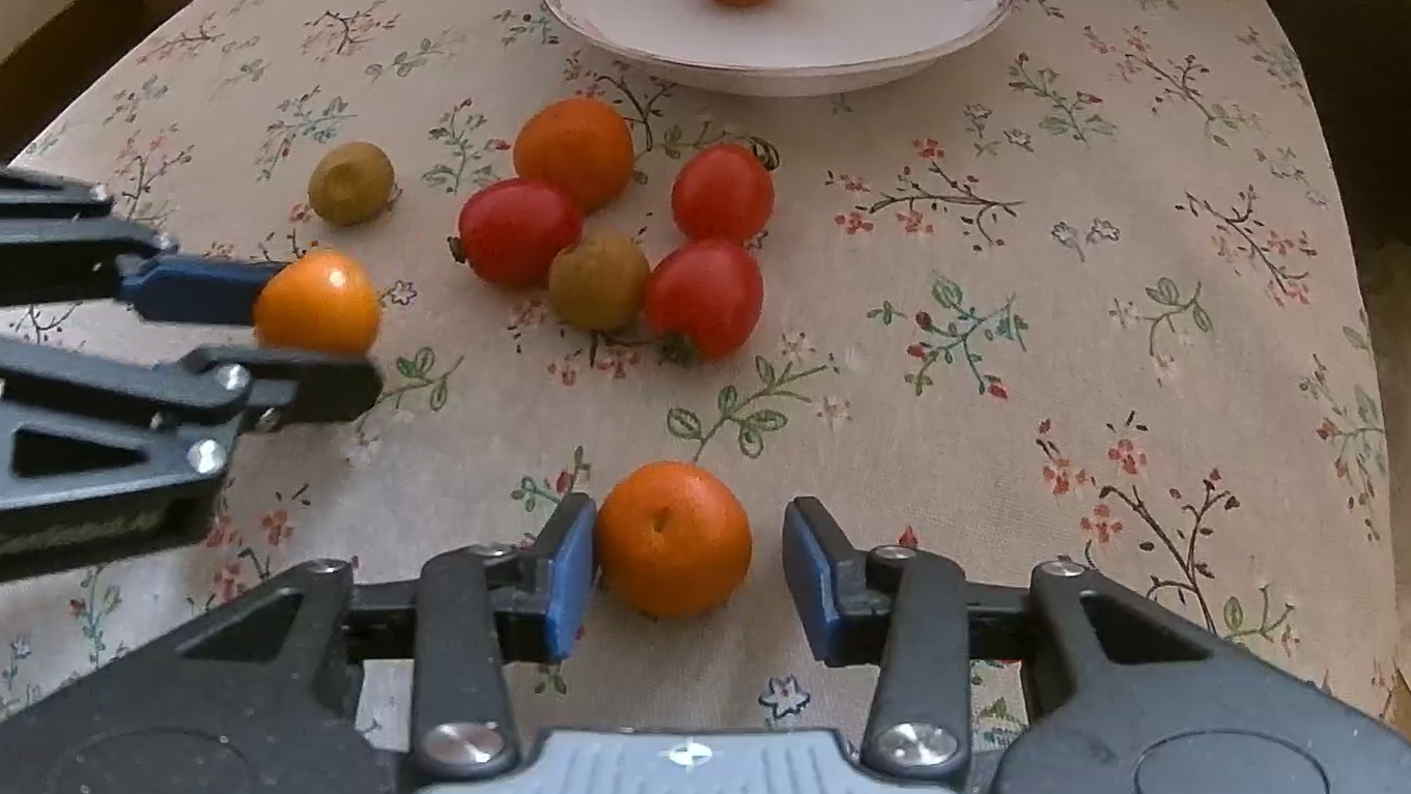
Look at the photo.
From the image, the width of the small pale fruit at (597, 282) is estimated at 2.5 cm.
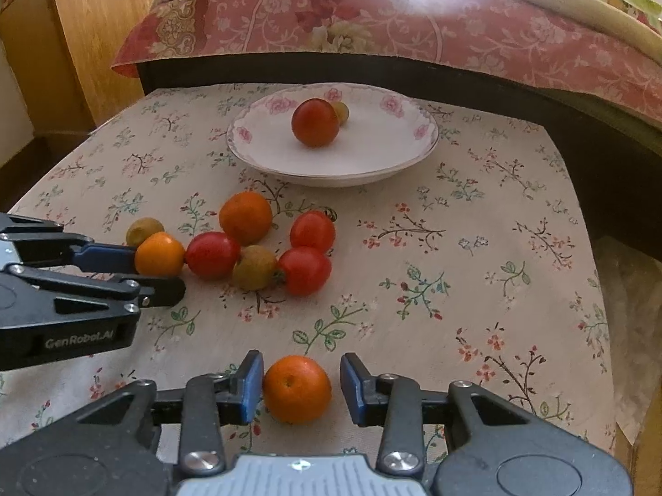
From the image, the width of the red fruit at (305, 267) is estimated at 2.7 cm.
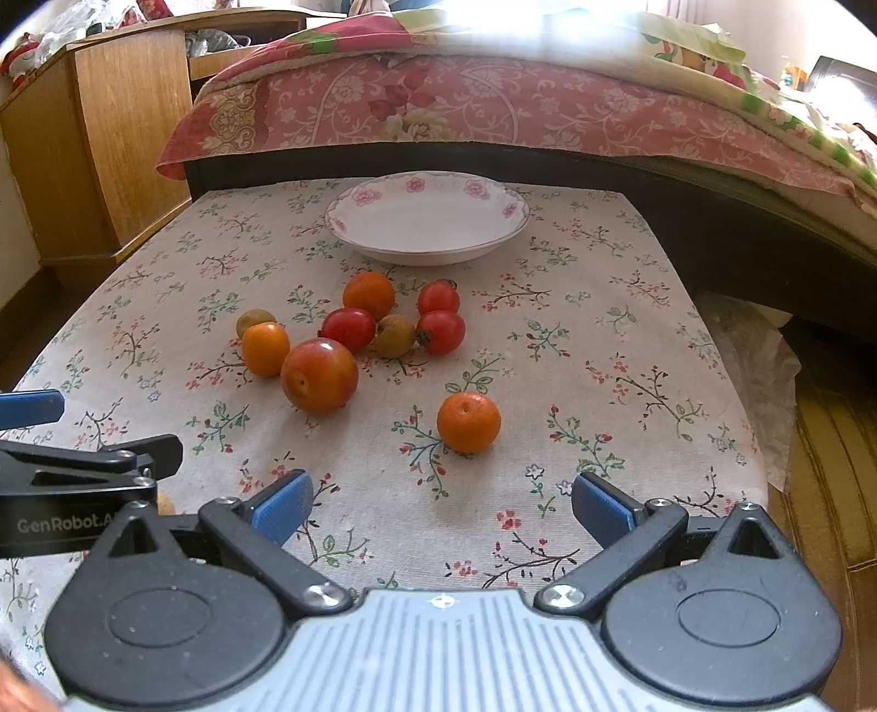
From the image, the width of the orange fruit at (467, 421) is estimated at 3.2 cm.
